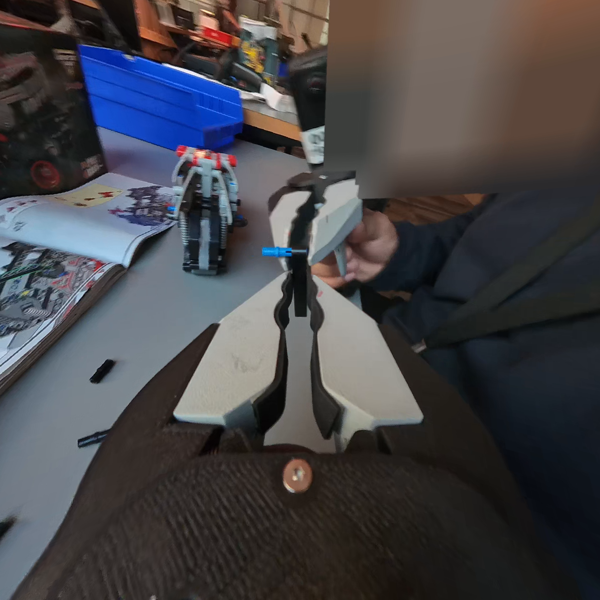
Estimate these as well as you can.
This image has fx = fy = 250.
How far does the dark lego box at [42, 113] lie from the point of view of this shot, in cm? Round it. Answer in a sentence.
The camera sees the dark lego box at [42, 113] at a depth of 25 centimeters.
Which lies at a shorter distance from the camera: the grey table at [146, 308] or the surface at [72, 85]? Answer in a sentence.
In the comparison between the grey table at [146, 308] and the surface at [72, 85], the closer to the camera is the grey table at [146, 308].
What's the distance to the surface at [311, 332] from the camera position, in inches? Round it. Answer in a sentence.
The range from the camera to the surface at [311, 332] is 9 inches.
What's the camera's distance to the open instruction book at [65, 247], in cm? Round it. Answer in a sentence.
The distance between the lens and the open instruction book at [65, 247] is 23 centimeters.
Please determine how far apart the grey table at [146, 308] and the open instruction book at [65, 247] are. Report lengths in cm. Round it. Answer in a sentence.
distance from the grey table at [146, 308] to the open instruction book at [65, 247] is roughly 10 centimeters
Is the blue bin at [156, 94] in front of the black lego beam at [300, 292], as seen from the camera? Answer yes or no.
no
